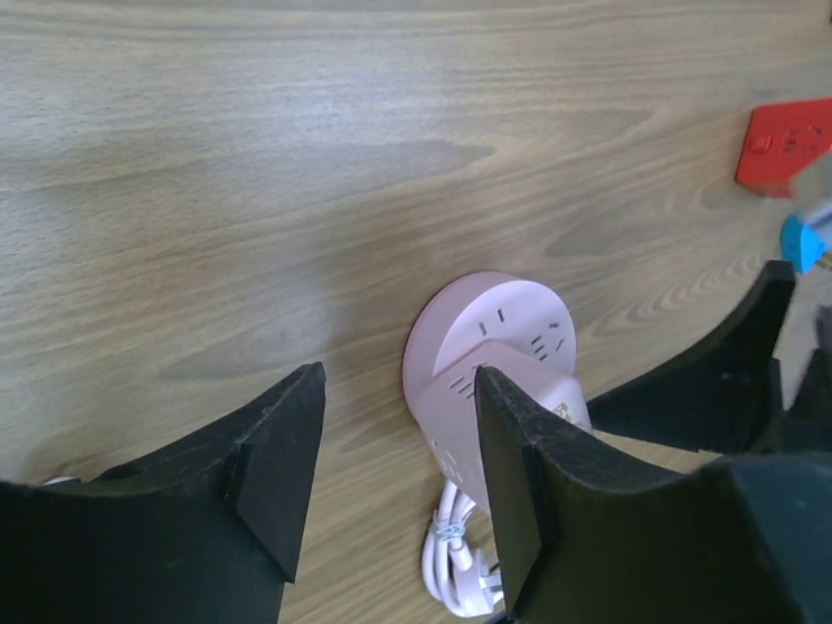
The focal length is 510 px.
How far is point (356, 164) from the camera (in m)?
0.23
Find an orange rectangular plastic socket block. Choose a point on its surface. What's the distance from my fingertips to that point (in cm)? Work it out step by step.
Where the fingertips would meet: at (399, 374), depth ≈ 14.9 cm
Orange rectangular plastic socket block: at (789, 133), depth ≈ 36.5 cm
Forward = object depth − fingertip depth = 36.5 − 14.9 = 21.6 cm
Right of the fingertips ≈ 27.4 cm
Down from the fingertips ≈ -15.1 cm
Total distance = √(forward² + right² + down²) = √(21.6² + 27.4² + (-15.1)²) = 38.0 cm
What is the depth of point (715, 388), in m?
0.24
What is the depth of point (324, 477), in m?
0.26
